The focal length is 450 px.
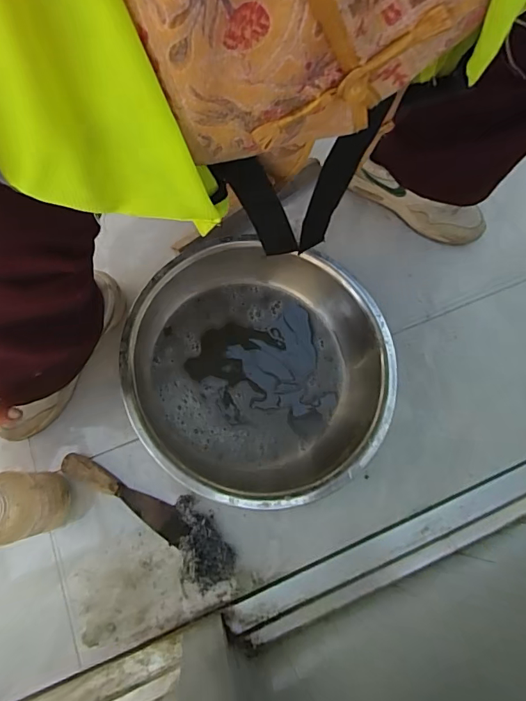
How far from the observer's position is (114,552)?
0.58m

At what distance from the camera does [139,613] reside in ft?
1.88

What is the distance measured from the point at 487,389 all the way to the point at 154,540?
498 mm

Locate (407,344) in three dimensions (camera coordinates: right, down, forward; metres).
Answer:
(0.200, -0.021, 0.708)

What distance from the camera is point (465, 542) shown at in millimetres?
640

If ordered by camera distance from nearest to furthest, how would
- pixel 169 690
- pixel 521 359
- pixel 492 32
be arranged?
1. pixel 492 32
2. pixel 169 690
3. pixel 521 359

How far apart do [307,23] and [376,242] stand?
2.037 ft

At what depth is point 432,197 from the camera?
0.68 m

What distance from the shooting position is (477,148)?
0.56 meters

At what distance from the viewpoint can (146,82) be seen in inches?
5.84

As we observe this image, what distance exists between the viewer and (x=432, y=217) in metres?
0.72

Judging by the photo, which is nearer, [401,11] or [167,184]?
[401,11]

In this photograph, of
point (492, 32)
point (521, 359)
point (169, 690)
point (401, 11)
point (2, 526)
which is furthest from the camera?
point (521, 359)

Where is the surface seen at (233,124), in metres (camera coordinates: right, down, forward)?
(-0.014, -0.099, 0.183)

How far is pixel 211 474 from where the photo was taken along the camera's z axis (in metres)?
0.59

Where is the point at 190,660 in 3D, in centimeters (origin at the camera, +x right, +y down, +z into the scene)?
(-8.7, 32.1, 54.5)

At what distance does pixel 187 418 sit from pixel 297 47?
1.654 feet

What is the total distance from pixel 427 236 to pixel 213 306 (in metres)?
0.36

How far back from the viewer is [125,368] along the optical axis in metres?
0.56

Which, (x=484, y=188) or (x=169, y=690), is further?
(x=484, y=188)

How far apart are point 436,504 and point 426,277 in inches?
12.70

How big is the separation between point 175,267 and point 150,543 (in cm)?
34.7

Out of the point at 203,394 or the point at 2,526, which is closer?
the point at 2,526
